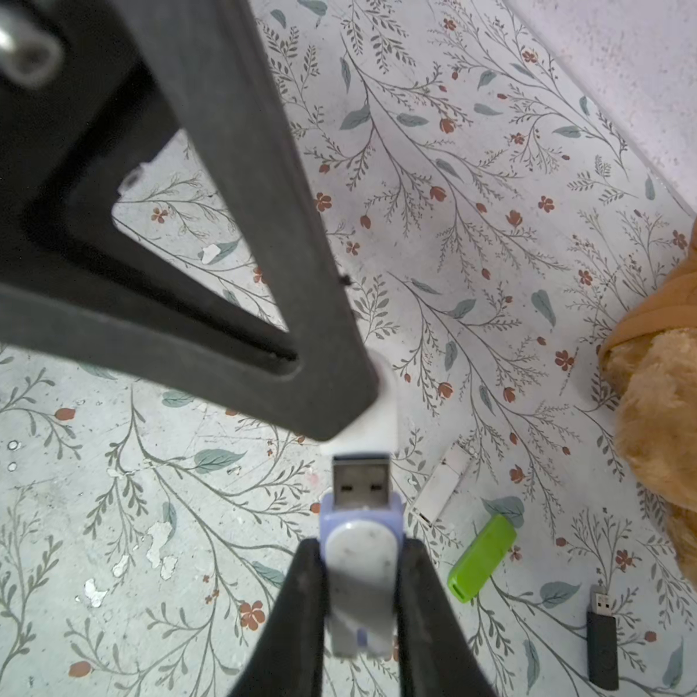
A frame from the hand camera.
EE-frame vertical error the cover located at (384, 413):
Up 3.9 centimetres
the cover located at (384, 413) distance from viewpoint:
8.1 centimetres
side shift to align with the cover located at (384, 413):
Right 0.4 centimetres
